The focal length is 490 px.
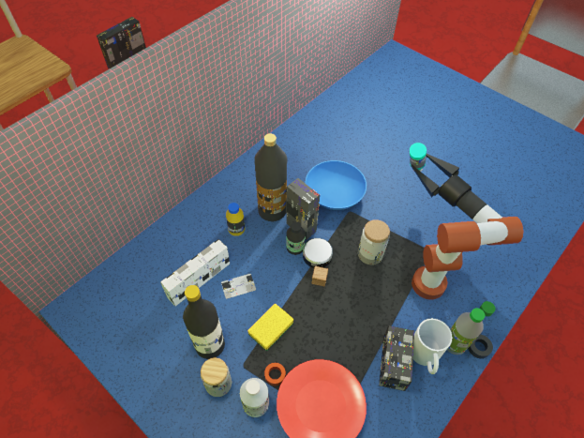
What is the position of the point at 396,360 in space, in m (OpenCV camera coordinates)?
(0.247, 0.334, 1.151)

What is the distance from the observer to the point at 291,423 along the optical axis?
1.125 m

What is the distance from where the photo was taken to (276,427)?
1.134 metres

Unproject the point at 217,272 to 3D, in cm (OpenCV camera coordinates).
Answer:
(-21.1, 15.0, 135.8)

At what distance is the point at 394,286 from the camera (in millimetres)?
1348

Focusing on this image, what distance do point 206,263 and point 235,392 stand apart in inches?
13.14

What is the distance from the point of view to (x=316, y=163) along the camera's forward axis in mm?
1606

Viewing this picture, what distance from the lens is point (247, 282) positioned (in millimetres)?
1348

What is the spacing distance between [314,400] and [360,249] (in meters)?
0.423

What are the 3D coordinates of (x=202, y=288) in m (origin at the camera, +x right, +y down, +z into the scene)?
(-0.246, 0.192, 1.337)

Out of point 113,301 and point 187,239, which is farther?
point 187,239

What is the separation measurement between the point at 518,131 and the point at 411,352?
3.168ft

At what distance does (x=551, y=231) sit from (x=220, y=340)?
1.025 meters

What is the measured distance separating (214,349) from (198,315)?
0.566 ft

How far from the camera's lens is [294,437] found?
1.102 meters

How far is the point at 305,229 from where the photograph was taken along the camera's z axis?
1.393 m

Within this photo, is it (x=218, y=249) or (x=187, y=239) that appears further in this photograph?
(x=187, y=239)

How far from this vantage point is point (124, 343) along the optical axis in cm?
124.3

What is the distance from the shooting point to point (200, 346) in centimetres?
115.4

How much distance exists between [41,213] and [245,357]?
0.595 metres
